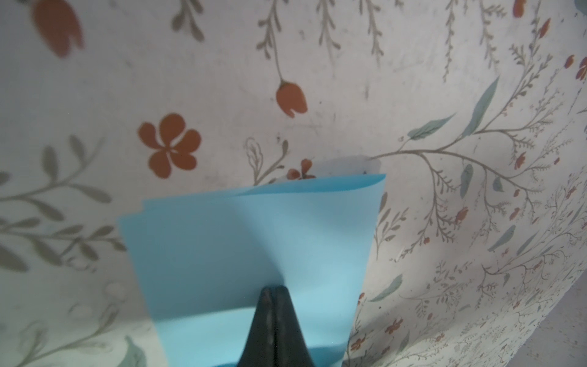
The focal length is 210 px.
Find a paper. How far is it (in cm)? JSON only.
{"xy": [254, 238], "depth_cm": 8.0}
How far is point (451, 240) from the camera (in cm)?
14.4
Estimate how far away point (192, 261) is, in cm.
7.4
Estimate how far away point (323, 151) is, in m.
0.078
